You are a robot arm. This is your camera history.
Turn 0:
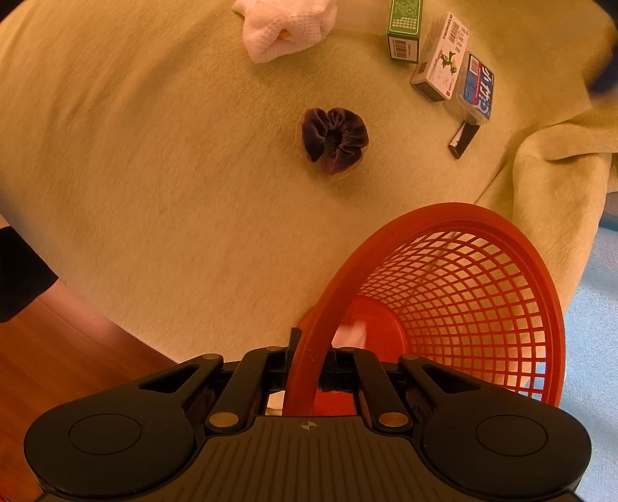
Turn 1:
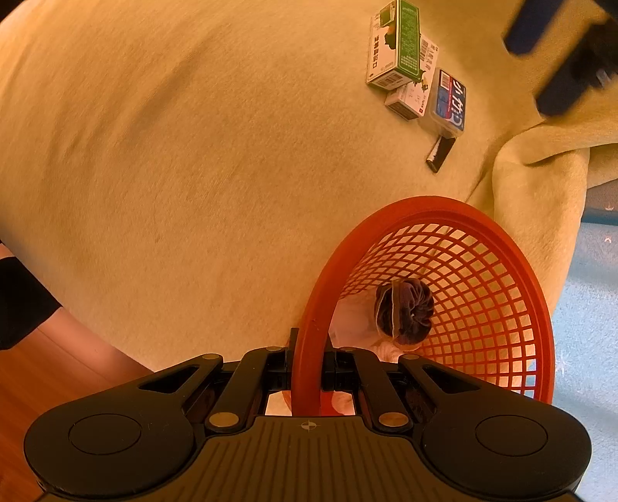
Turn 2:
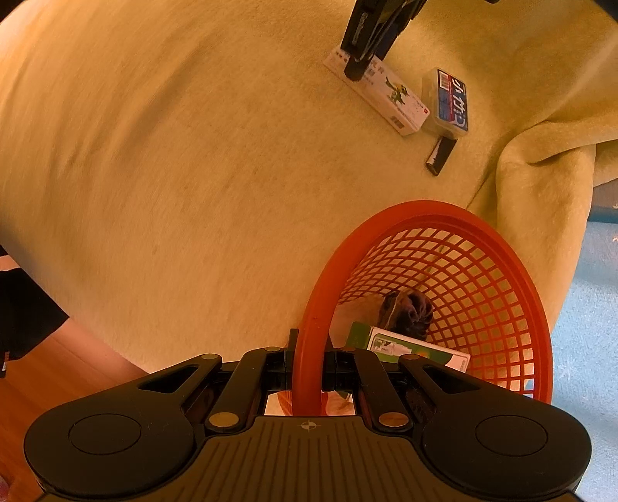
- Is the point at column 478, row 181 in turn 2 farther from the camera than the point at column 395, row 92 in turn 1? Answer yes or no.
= Yes.
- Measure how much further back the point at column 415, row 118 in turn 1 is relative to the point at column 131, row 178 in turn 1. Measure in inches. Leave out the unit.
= 3.4
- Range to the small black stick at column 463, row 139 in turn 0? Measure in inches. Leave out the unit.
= 11.2
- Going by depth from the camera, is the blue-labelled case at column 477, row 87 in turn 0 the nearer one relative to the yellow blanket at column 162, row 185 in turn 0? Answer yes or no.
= No.
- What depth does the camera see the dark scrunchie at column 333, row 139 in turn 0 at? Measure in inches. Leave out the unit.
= 8.5
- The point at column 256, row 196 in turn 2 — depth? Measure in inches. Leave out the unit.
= 9.6
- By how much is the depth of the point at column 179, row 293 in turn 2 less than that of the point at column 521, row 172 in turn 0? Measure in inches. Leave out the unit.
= 2.2
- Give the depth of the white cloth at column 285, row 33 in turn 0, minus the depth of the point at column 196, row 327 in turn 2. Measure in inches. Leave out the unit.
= -3.3
